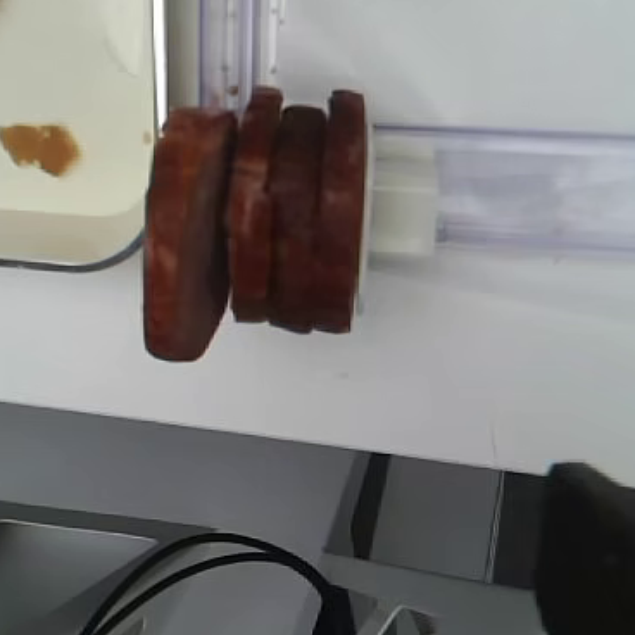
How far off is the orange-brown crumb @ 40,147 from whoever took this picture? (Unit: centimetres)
26.0 centimetres

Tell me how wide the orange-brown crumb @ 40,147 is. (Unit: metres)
0.013 metres

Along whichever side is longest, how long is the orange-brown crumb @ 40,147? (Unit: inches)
0.9 inches

